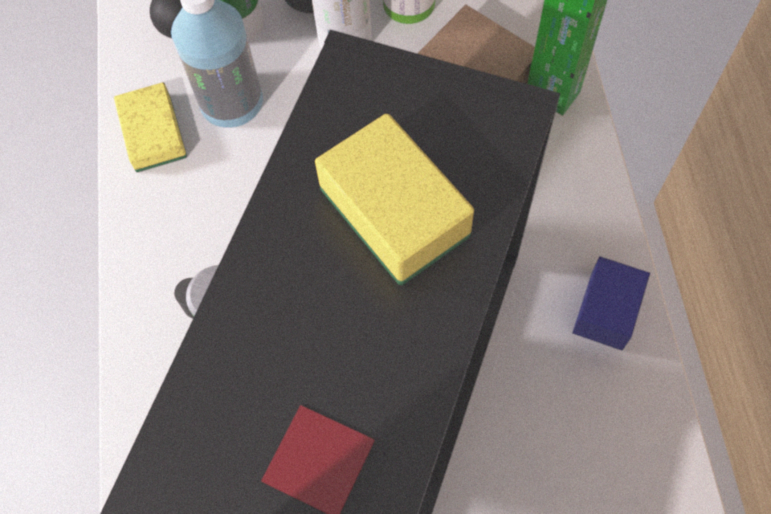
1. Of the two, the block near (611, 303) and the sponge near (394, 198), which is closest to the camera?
The sponge sits closer.
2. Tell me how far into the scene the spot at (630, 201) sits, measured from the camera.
Somewhere near 90.5 centimeters.
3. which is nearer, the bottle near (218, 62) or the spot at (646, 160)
Going with the bottle near (218, 62).
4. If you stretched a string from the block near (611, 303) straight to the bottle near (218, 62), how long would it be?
About 43.6 centimeters apart.
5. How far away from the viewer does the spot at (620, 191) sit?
Roughly 91.0 centimeters from the viewpoint.
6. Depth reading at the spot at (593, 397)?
The depth is 82.3 centimeters.
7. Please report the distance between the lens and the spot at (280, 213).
Estimated at 59.3 centimeters.
